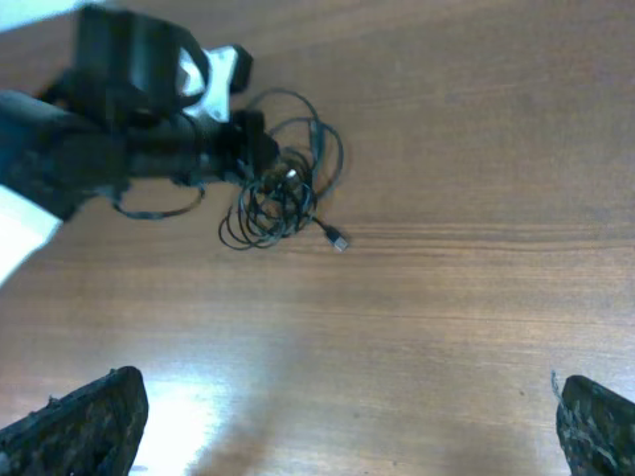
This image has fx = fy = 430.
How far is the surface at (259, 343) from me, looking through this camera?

Around 0.552 m.

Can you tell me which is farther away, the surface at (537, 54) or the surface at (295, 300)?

The surface at (295, 300).

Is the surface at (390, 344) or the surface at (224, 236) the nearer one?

The surface at (390, 344).

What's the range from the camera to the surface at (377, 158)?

Around 0.502 m.

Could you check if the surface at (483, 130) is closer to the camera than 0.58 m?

Yep.

